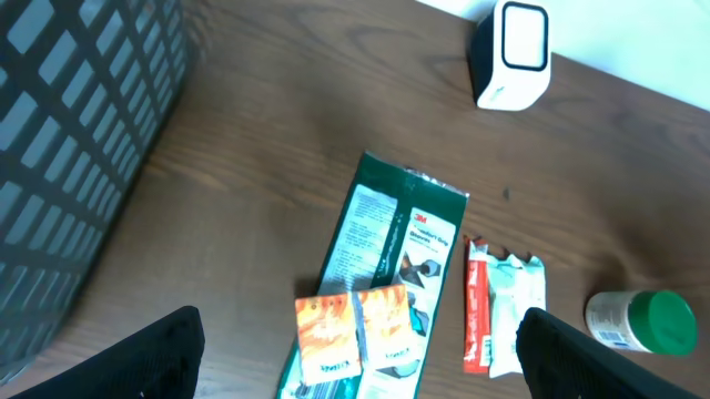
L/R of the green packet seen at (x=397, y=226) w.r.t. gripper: Right
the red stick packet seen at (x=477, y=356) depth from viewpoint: 395 mm
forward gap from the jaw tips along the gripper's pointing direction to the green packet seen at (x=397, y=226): 286 mm
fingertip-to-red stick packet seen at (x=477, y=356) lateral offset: 132 mm right
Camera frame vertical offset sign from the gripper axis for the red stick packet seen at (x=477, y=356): Down
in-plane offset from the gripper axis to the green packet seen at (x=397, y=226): 45 mm right, 136 mm down
